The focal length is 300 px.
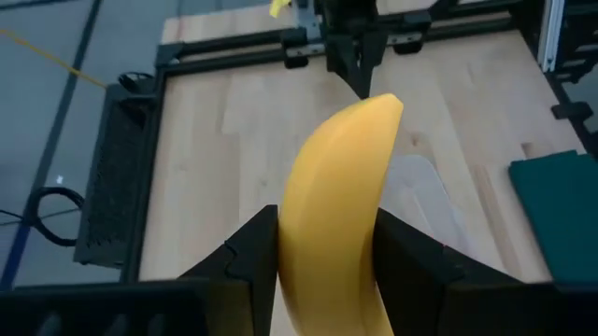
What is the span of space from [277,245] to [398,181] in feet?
1.412

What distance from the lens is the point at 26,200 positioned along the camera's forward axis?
154.8 centimetres

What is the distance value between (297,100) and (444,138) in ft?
0.885

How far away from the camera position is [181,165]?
1.771 feet

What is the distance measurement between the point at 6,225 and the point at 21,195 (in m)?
0.162

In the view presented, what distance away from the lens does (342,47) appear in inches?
14.23

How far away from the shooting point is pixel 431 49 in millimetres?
595

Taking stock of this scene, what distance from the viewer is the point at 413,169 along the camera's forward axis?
49.3cm

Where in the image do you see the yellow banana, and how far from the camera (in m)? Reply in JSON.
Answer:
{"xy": [337, 215], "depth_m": 0.084}

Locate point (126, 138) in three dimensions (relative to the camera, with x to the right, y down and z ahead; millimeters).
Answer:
(-384, -71, 659)

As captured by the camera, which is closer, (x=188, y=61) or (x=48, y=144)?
(x=188, y=61)

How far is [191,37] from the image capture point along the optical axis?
66.6 cm

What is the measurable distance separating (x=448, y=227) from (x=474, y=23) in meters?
0.426

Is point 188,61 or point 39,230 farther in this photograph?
point 39,230

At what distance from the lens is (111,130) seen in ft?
2.250

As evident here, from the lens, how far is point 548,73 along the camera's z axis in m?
0.546

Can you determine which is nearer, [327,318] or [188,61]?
[327,318]

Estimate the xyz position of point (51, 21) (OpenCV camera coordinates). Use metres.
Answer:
(-1.796, -1.073, 2.154)
